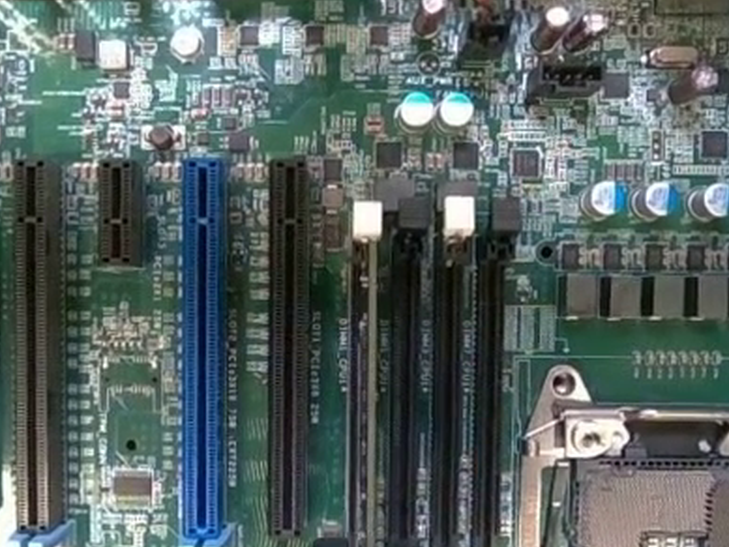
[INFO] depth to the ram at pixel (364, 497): 7.0 in
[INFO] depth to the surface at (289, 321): 7.0 in
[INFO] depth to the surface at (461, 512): 7.1 in
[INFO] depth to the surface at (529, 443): 7.1 in
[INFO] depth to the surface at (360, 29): 7.3 in
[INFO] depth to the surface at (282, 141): 7.3 in
